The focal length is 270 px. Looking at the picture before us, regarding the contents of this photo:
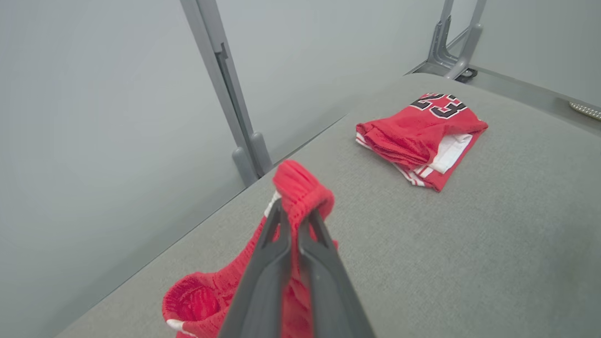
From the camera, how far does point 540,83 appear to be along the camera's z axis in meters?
0.94

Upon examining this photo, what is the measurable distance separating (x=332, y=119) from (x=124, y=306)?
82.5cm

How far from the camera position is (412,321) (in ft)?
1.06

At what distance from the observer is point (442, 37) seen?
44.49 inches

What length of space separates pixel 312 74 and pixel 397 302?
0.66 m

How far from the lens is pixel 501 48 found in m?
1.00

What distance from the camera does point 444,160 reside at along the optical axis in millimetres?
452

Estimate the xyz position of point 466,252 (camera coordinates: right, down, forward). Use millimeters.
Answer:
(223, 114, 367)

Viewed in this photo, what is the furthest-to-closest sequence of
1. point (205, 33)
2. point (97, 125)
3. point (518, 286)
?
point (205, 33) → point (97, 125) → point (518, 286)

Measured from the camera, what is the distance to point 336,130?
584 millimetres

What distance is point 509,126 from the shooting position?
517 millimetres

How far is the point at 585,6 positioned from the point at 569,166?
2.195 feet

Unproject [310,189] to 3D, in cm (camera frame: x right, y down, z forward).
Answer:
(0.4, 0.8, 10.6)

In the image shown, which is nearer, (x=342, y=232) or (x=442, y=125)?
(x=342, y=232)

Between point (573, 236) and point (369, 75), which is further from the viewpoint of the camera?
point (369, 75)

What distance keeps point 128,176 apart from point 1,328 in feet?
1.40

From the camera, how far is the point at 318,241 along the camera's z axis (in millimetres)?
86

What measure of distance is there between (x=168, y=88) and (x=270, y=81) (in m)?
0.27

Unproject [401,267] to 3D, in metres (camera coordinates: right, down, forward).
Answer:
(0.133, 0.131, 0.363)

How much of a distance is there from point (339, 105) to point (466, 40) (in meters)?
0.62

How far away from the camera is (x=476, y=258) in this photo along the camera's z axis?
362mm

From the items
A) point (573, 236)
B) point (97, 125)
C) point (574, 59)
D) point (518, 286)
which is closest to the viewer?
point (518, 286)

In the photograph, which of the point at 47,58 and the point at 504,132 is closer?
the point at 47,58
